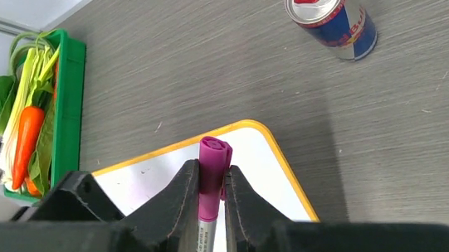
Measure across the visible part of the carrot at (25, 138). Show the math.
Real span ≈ 16.7 cm
Opposite edges: (12, 185), (34, 107)
Span in the image = √((34 - 12)² + (185 - 107)²) = 81 px
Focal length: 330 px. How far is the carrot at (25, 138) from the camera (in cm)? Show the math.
Distance = focal length · real span / span in the image = 330 · 16.7 / 81 = 68.0 cm
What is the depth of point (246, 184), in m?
0.112
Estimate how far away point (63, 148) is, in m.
0.665
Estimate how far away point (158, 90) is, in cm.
57.2
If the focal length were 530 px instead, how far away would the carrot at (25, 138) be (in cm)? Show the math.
Distance = focal length · real span / span in the image = 530 · 16.7 / 81 = 109.3 cm
